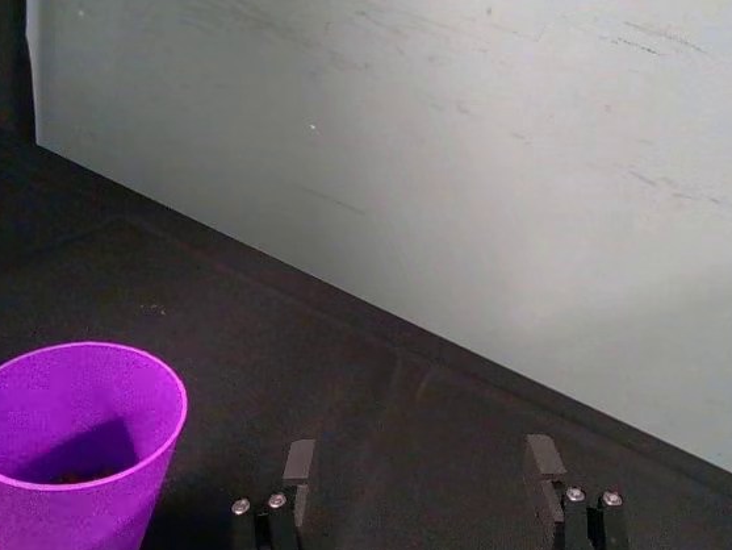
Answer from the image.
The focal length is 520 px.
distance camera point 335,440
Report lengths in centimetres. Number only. 30.1
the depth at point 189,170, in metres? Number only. 0.810
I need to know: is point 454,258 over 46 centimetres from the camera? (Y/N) Y.
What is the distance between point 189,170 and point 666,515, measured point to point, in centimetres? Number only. 74.4
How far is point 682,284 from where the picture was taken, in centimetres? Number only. 61.5
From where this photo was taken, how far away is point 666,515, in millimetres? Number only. 320
